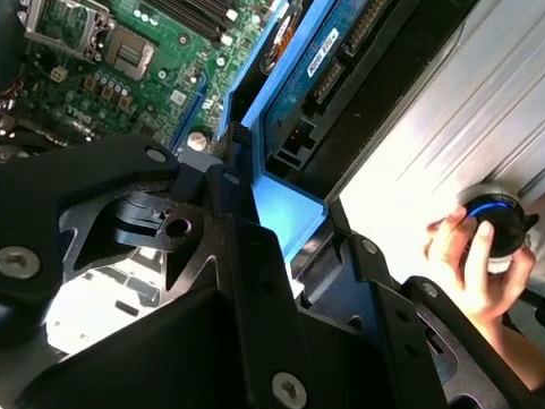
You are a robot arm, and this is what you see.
depth to the disk @ column 340, row 44 ... 5.2 in
foreground pick, the surface at column 419, row 253 vs the surface at column 177, row 235 ... the surface at column 177, row 235
real distance the disk @ column 340, row 44 to the black knob @ column 495, row 224 ... 14.8 in
